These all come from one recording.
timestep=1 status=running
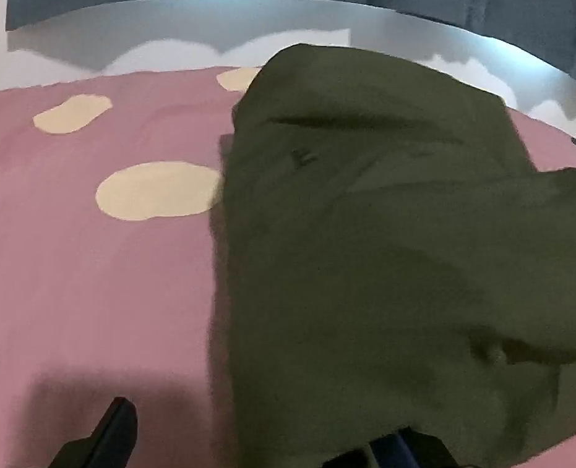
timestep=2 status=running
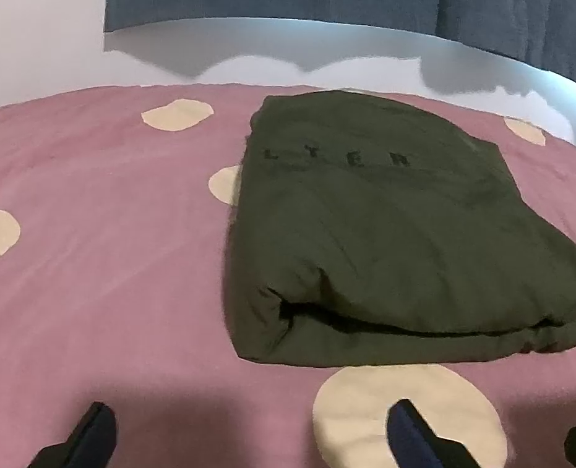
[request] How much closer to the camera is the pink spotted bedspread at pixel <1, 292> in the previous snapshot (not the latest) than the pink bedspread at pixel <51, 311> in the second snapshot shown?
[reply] 0.035 meters
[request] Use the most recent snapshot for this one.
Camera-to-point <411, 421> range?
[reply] 0.092 meters
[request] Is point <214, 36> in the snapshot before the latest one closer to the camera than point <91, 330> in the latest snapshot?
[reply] no
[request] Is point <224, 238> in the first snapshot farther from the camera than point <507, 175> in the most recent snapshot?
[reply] no
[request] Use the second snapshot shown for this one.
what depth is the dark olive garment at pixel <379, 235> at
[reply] 0.212 meters
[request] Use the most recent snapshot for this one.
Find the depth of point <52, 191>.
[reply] 0.359 meters
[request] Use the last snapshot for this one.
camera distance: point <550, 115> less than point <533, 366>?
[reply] no
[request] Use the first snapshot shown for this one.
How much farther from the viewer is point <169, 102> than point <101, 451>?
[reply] 0.368 meters
